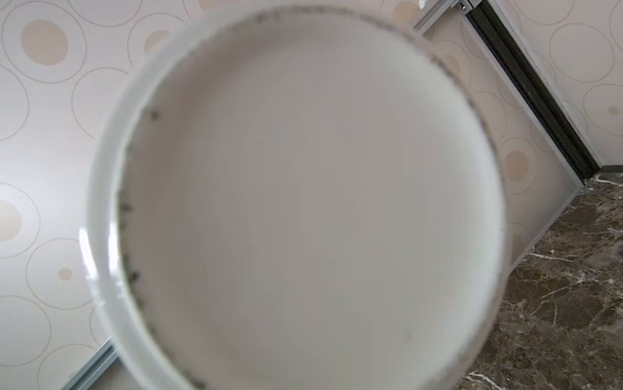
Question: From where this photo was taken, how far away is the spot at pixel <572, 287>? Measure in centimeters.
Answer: 48.9 cm, roughly.

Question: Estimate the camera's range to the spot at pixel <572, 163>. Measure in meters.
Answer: Around 0.671 m.

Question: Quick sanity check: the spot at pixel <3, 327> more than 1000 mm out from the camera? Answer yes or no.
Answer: no

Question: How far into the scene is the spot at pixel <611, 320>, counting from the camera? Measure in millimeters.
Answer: Depth: 408 mm.

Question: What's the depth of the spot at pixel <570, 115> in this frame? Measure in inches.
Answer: Depth: 24.9 in.

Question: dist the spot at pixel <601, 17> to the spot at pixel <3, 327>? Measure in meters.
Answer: Around 0.973 m, point to point.

